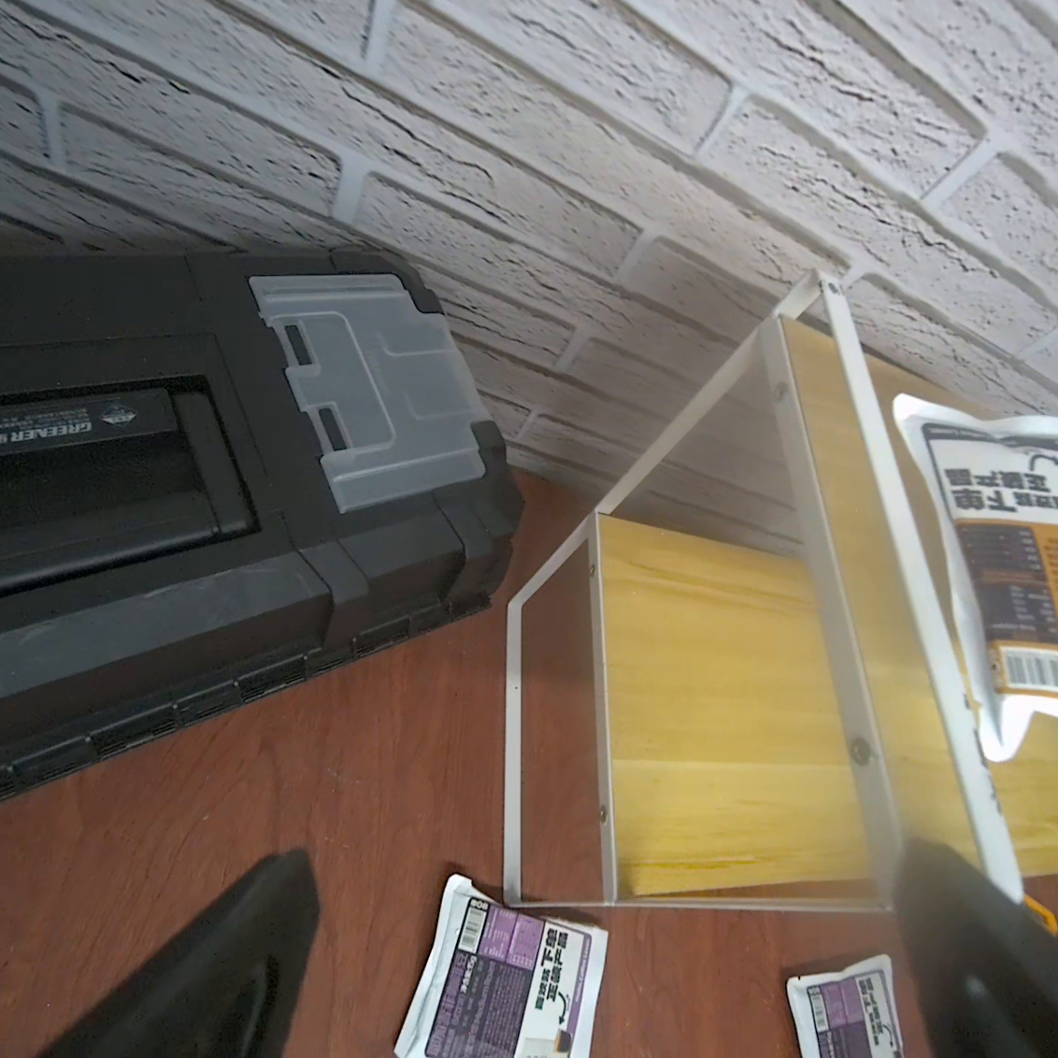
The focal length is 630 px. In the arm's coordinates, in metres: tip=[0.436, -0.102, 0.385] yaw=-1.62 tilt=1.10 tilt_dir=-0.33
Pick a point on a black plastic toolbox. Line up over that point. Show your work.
Black plastic toolbox: at (66, 521)
Where the gripper would land: (307, 916)
Error right in the picture ≈ -0.139 m
Error up in the picture ≈ 0.121 m
Picture right, in the arm's axes = (cos(yaw), sin(yaw)) = (cos(-1.62), sin(-1.62)) = (-0.049, -0.999)
Picture up, in the arm's axes = (-sin(yaw), cos(yaw)) = (0.999, -0.049)
Move = error right · picture right + error up · picture up = -0.139 · (-0.049, -0.999) + 0.121 · (0.999, -0.049) = (0.128, 0.133) m
Goal = tip + move = (0.436, -0.102) + (0.128, 0.133) = (0.564, 0.031) m
Length of the move = √(0.128² + 0.133²) = 0.185 m
Lined up to begin with (within 0.02 m)? 0.185 ≥ 0.02, so no
